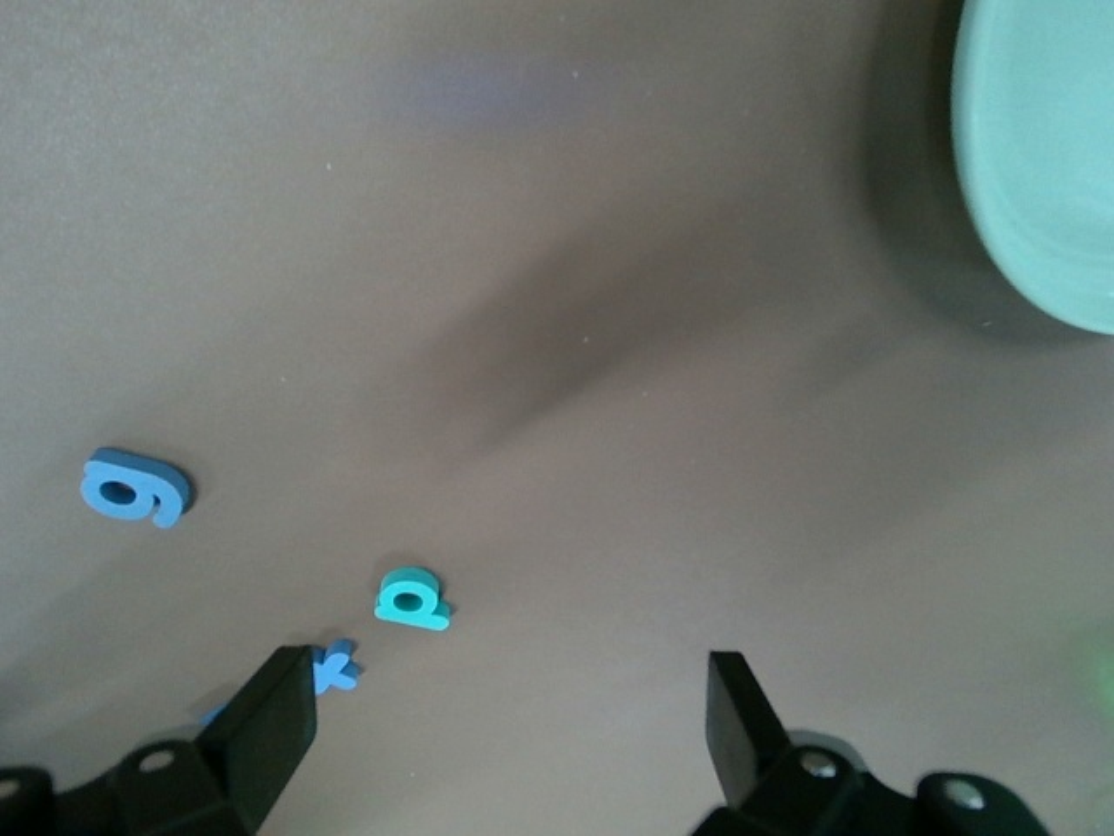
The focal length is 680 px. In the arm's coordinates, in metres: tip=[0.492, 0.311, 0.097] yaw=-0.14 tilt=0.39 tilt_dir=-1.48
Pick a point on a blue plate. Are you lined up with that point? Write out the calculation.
Blue plate: pixel (1034, 60)
Where the gripper would land: (502, 448)
Error right in the image ≈ 0.165 m
Error up in the image ≈ 0.128 m
Image right, in the arm's axes = (cos(yaw), sin(yaw)) = (cos(-0.14), sin(-0.14)) = (0.990, -0.140)
Image up, in the arm's axes = (-sin(yaw), cos(yaw)) = (0.140, 0.990)
Move = error right * image right + error up * image up = 0.165 * (0.990, -0.140) + 0.128 * (0.140, 0.990) = (0.181, 0.104) m
New position = tip + move = (0.492, 0.311) + (0.181, 0.104) = (0.673, 0.415) m
Distance to move = sqrt(0.181^2 + 0.104^2) = 0.209 m
Lined up (within 0.02 m)? 0.209 >= 0.02, so no
